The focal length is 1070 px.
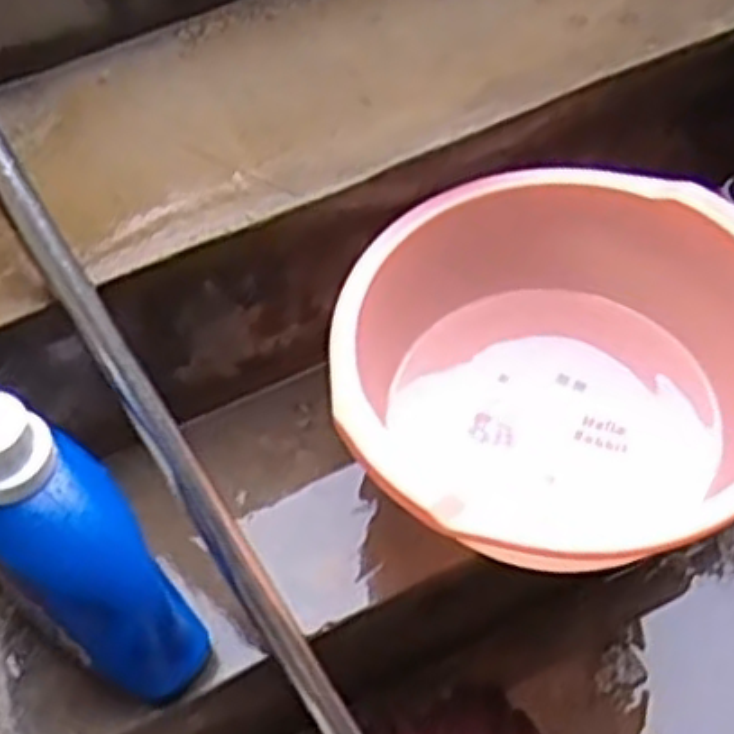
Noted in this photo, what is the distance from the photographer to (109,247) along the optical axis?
81.5 centimetres

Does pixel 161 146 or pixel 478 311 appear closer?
pixel 161 146

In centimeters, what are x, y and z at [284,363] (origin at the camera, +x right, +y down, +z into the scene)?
(-7.4, -0.3, 95.7)

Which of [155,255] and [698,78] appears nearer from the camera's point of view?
[155,255]

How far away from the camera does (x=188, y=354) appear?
89.1 cm

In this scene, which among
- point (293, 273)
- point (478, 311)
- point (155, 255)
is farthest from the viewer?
point (478, 311)

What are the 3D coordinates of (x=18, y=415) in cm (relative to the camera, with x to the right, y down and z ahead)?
(-21.4, 3.0, 66.1)

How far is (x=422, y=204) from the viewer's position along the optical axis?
88.8cm

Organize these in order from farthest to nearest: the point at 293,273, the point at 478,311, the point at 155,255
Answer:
the point at 478,311 → the point at 293,273 → the point at 155,255

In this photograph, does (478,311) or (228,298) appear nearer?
(228,298)

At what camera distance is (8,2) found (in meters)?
0.883

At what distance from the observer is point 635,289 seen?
93.5 centimetres

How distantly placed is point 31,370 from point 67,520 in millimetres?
191

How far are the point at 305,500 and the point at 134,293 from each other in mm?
226

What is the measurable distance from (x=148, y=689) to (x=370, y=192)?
1.379 feet

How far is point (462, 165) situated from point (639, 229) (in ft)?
0.519

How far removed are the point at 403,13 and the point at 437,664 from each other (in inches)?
23.26

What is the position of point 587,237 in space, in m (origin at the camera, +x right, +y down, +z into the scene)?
(0.187, -0.110, 0.917)

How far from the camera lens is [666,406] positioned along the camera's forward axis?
0.946 meters

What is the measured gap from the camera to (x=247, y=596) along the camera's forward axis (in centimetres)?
80.0

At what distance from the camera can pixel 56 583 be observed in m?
0.714

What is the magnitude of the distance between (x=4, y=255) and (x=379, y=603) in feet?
1.297

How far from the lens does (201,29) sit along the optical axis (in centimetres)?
95.5
